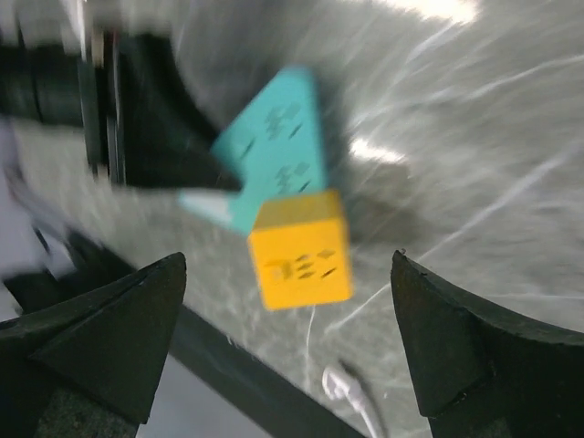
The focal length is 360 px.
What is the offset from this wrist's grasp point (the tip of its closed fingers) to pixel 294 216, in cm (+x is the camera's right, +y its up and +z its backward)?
(0.2, 1.9, -8.3)

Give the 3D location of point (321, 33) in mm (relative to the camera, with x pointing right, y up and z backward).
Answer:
(17, 134, -259)

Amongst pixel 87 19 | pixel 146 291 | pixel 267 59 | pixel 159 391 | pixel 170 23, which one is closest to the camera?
pixel 146 291

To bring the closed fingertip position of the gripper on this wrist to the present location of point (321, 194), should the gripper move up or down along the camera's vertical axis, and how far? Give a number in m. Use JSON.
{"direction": "up", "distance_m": 0.035}

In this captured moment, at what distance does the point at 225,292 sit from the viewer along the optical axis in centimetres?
42.9

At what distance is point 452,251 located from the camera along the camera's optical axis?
0.264 m

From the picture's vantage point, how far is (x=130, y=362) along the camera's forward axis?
0.103m

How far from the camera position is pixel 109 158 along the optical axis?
23.3cm

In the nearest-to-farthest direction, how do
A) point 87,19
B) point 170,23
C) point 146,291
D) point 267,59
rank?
point 146,291 < point 87,19 < point 267,59 < point 170,23

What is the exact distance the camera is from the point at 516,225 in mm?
235

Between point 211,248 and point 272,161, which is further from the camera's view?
point 211,248

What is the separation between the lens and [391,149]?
10.32 inches

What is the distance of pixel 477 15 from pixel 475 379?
21.2 centimetres

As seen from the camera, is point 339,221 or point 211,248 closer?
point 339,221

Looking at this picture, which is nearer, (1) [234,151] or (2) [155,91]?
(2) [155,91]

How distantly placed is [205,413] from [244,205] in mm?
438

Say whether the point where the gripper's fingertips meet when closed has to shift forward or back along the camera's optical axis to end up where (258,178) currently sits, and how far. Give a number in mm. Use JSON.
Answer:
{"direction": "forward", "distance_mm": 120}

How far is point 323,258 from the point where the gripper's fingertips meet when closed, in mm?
78

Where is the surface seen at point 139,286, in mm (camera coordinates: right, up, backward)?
(-48, -21, -108)

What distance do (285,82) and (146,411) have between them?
206 mm

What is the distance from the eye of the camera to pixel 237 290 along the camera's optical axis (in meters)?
0.416

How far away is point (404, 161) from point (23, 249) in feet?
2.698

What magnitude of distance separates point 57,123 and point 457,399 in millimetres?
274

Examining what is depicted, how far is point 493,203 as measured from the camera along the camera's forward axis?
23.8 cm

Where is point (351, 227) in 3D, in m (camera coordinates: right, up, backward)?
(0.045, -0.009, -0.303)

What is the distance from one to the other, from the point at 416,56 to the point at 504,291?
17.4cm

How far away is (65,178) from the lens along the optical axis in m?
0.551
